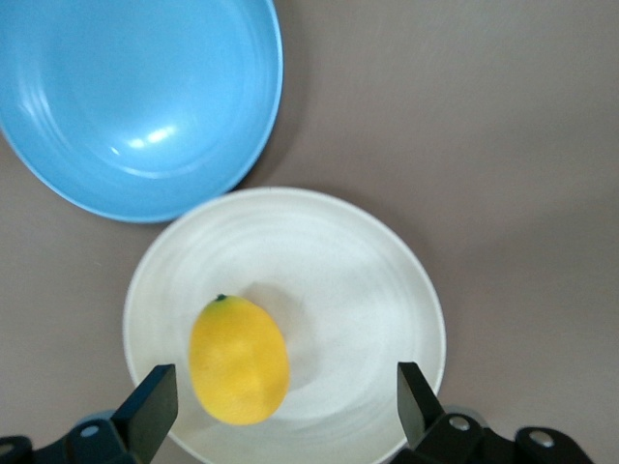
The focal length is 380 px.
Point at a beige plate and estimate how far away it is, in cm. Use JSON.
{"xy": [388, 290], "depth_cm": 24.6}
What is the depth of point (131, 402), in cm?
11.9
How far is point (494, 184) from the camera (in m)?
0.25
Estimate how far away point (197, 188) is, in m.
0.25
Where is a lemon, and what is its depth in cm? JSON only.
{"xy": [239, 362], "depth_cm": 21.8}
